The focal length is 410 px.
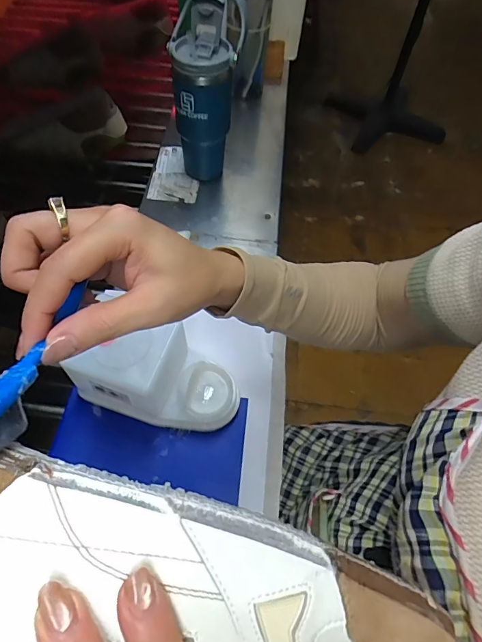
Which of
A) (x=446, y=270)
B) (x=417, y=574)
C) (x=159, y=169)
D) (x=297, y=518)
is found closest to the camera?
(x=417, y=574)

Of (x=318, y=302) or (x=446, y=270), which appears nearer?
(x=446, y=270)

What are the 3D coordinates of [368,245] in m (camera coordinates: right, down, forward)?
(0.504, -0.308, 1.656)

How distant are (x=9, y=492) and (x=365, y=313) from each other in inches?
12.06

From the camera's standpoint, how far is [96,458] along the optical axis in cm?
46.8

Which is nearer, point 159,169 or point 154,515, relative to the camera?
point 154,515

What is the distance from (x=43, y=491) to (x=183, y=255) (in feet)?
0.424

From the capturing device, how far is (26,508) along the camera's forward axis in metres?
0.145

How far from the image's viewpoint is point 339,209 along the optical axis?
1.869 metres

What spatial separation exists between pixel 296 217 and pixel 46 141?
1.238 metres

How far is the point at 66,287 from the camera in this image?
0.192m

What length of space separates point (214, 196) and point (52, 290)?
1.879ft

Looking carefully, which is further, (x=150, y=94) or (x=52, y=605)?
(x=150, y=94)

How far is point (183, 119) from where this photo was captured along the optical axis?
0.614 m

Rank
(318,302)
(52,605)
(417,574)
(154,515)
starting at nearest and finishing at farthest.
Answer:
(52,605) → (154,515) → (417,574) → (318,302)

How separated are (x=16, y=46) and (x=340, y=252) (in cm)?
124.8

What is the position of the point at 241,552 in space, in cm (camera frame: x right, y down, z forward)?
(0.0, 8.3, 15.2)

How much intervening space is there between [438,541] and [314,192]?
1.797 metres

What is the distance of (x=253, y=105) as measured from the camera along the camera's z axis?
866 mm

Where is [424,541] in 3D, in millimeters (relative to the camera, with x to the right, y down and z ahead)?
(100, 121, 241)

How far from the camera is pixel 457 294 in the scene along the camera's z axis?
294 millimetres

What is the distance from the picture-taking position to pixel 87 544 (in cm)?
14.5

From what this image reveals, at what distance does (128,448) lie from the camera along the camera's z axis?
47.5 centimetres
